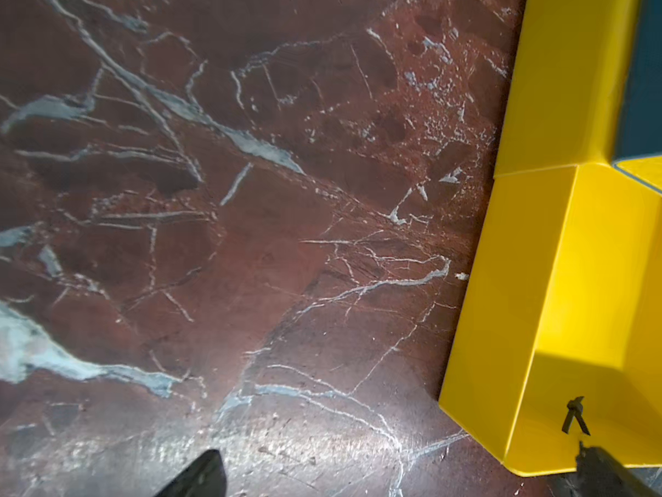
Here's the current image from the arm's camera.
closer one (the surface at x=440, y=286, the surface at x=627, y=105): surface at x=627, y=105
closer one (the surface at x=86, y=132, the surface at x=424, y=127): surface at x=86, y=132
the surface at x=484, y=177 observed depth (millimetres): 216
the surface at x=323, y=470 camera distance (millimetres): 195
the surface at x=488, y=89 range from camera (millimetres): 213
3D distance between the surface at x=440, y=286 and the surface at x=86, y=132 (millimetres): 174
